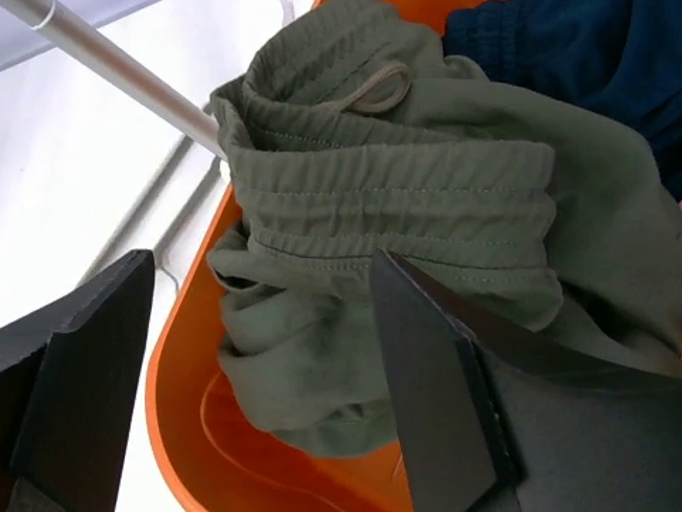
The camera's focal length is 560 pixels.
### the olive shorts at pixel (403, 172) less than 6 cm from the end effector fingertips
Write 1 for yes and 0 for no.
0

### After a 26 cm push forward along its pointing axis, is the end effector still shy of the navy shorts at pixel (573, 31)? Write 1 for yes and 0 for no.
0

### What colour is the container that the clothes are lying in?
Orange

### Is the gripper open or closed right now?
The gripper is open, with a wide gap between its two dark fingers.

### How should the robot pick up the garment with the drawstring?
Pinch the gathered waistband and lift gently.

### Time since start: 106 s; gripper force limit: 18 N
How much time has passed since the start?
It has been 106 s since the start.

